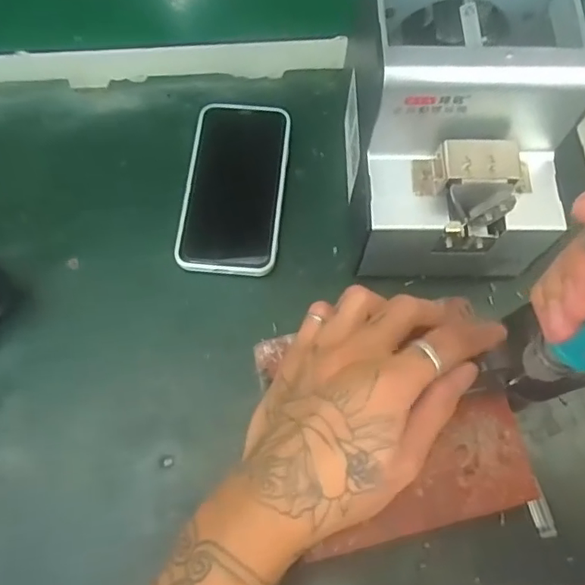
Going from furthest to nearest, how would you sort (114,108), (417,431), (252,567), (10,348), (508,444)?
1. (114,108)
2. (10,348)
3. (508,444)
4. (417,431)
5. (252,567)

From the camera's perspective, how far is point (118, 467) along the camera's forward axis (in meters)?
0.356

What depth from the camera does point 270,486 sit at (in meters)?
0.271

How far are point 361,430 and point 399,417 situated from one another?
2.2cm

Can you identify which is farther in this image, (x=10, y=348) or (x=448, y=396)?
(x=10, y=348)

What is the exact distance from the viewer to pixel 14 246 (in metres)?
0.413

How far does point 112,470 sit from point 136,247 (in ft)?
0.521

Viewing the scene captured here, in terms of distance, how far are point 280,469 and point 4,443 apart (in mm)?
201

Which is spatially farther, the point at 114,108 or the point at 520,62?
the point at 114,108

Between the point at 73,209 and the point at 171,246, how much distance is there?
3.54 inches

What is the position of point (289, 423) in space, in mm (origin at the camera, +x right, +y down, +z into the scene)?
(-1, 68, 284)

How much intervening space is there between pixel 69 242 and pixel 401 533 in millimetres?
309

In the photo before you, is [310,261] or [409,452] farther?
[310,261]

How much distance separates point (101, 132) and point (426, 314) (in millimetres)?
304

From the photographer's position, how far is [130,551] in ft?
1.100

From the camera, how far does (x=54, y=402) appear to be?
37.1 centimetres

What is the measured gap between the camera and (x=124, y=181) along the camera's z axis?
1.422ft

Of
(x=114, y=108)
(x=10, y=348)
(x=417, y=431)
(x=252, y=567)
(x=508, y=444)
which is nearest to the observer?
(x=252, y=567)

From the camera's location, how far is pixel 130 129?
44.9cm

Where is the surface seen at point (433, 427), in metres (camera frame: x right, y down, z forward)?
(0.075, 0.072, 0.292)

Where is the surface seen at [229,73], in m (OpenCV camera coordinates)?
(-0.053, -0.184, 0.462)

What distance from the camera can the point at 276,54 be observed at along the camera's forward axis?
475 mm

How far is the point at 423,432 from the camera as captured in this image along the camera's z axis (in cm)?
28.8
